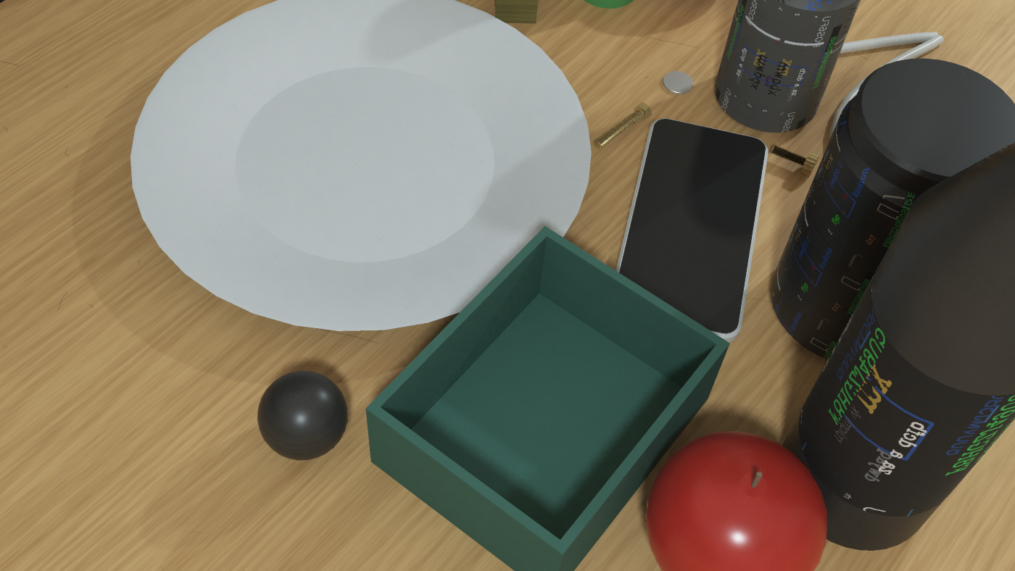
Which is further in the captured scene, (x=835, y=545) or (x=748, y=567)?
(x=835, y=545)

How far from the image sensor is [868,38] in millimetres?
756

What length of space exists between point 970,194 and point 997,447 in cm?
24.0

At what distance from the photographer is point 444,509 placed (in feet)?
1.773

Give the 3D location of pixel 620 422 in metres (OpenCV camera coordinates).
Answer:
(0.057, 0.069, 0.579)

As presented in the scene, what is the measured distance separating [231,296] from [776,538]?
29.4 centimetres

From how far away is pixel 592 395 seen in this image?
587mm

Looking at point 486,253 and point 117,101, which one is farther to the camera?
point 117,101

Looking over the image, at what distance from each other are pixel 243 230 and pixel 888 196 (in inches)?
13.22

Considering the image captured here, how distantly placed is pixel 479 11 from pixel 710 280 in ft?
0.763

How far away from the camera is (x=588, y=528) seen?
0.502 metres

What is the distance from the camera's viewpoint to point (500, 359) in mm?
597

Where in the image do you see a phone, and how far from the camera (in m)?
(696, 221), 0.650 m

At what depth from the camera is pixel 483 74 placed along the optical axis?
0.704m

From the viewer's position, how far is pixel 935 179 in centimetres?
48.7

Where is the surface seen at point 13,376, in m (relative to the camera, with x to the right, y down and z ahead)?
(-0.249, 0.046, 0.579)

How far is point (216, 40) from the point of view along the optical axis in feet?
2.287

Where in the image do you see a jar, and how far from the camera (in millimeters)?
(879, 184), 505 millimeters
